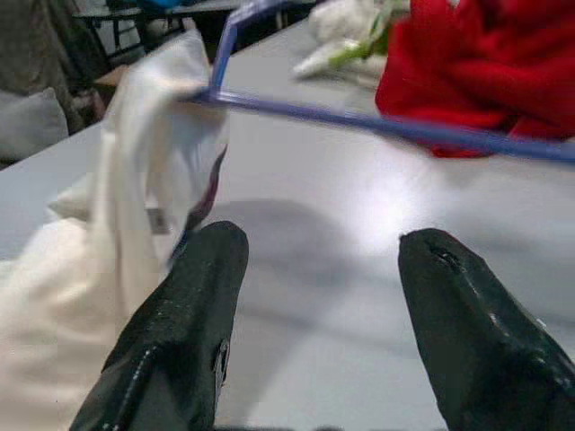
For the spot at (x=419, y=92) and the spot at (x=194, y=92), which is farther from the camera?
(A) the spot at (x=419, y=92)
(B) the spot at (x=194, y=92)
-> A
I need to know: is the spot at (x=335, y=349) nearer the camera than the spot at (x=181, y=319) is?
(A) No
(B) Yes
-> A
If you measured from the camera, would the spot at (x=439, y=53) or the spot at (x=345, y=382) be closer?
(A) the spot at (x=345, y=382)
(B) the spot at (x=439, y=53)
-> A
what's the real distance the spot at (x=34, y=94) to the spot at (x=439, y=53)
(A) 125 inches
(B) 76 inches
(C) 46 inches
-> C
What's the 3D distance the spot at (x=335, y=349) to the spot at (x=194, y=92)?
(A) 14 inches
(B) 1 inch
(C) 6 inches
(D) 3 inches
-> C
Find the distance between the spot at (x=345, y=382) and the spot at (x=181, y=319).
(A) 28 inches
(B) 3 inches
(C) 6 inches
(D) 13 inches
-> C
